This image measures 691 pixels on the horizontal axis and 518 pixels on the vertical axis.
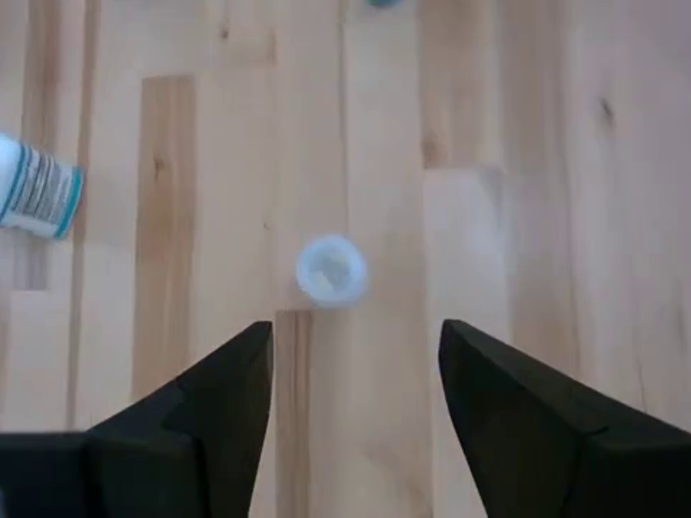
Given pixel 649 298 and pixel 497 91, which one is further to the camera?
pixel 497 91

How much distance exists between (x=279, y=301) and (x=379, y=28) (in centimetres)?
17.7

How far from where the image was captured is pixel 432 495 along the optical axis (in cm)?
25.3

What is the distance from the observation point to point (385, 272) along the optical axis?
0.27 meters

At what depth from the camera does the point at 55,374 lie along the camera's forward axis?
280 millimetres

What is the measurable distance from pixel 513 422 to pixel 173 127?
0.28 meters

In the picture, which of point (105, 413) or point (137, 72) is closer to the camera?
point (105, 413)

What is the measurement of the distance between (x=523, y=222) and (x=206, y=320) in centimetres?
19.0

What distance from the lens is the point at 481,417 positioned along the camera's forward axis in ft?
0.28

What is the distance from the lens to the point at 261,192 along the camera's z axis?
0.924ft

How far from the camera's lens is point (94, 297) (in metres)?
0.28

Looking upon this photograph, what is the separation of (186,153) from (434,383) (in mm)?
203

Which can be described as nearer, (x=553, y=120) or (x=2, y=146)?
(x=2, y=146)

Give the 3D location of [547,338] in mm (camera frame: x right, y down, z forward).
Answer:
(108, 43, 257)

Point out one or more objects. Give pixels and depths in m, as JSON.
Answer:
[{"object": "blue label", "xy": [41, 190], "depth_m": 0.256}, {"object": "small pale-blue bottle", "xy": [331, 271], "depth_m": 0.264}]

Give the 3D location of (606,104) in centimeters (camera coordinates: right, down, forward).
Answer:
(14.5, -8.6, 26.9)

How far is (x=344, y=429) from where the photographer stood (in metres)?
0.26

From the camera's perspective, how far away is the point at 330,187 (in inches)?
10.95
